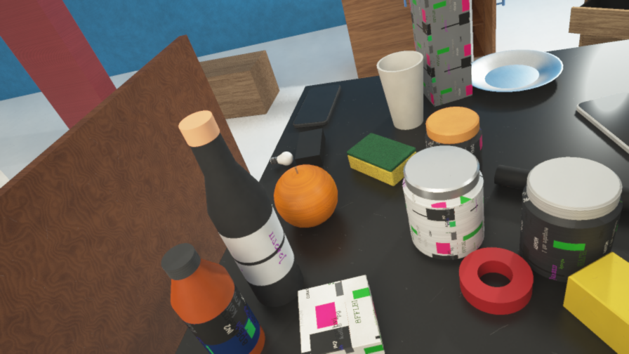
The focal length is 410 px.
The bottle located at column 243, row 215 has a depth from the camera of 37.9 centimeters.
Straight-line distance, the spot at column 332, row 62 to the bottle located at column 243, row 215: 228.5 centimeters.
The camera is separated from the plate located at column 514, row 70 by 71.0 centimeters.
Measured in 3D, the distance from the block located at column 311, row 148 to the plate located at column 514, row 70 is 38.3 centimeters.
